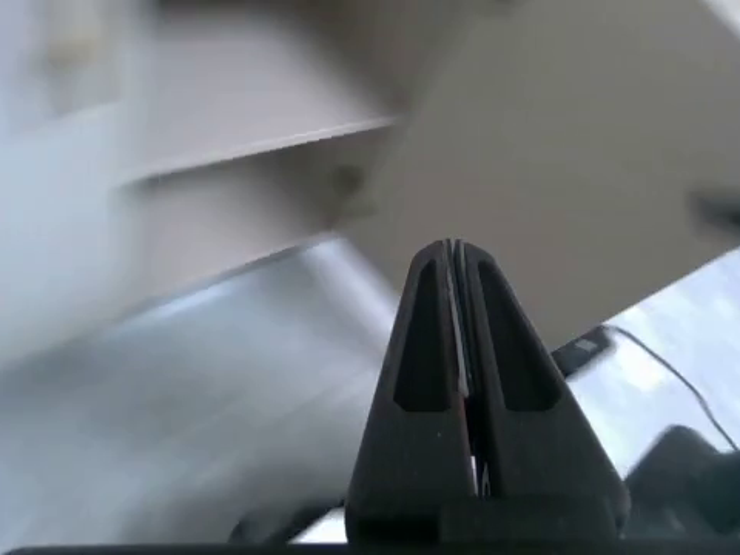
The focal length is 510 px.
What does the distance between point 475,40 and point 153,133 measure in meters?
0.347

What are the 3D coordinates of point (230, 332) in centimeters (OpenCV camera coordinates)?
(-23.9, 9.5, 89.4)

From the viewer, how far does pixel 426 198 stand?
0.698 meters

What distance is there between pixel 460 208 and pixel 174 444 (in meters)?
0.548

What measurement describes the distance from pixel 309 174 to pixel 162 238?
0.262 m

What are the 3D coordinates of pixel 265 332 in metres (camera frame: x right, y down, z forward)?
(-0.183, 0.098, 0.919)

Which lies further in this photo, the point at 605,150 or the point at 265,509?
the point at 265,509

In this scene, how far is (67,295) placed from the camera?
0.586 metres

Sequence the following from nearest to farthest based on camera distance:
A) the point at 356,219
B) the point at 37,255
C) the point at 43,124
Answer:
the point at 43,124 → the point at 37,255 → the point at 356,219

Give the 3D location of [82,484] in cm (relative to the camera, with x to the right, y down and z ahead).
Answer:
(-38.8, 28.2, 71.1)

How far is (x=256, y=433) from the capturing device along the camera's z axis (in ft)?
2.723

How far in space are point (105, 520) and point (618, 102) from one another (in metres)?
0.811

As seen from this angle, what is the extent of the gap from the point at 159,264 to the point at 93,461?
289 millimetres

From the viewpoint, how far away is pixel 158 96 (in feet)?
1.757

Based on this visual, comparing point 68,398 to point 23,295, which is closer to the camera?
point 23,295

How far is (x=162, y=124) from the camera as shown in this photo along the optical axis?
0.519 m

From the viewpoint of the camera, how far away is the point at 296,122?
0.596 meters

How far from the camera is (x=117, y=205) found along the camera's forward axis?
50.2 cm

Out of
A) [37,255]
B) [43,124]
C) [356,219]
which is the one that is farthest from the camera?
[356,219]

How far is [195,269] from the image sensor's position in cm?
76.3

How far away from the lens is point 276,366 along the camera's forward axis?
0.897 metres

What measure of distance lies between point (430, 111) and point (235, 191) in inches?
14.55

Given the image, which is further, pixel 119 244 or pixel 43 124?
pixel 119 244
